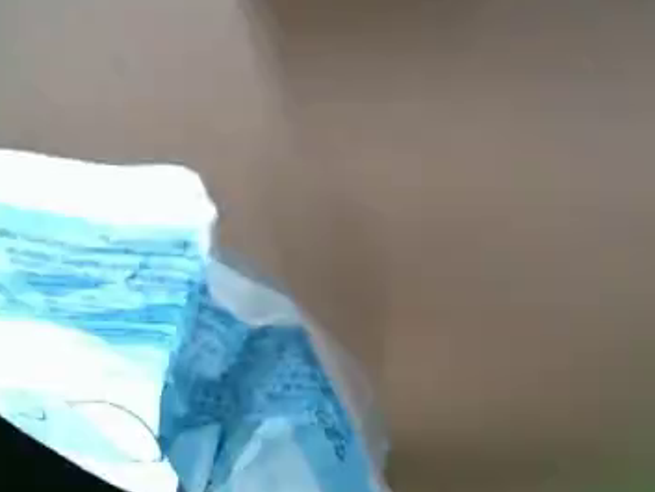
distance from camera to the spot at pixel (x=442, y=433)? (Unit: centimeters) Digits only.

55.0

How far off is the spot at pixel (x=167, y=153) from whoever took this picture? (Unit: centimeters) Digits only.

37.2

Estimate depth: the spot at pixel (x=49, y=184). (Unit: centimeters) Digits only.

18.3

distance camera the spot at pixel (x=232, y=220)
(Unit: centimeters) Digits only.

40.4

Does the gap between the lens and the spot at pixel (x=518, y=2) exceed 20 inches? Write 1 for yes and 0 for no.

0

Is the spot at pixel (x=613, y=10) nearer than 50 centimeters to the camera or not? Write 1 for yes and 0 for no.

1

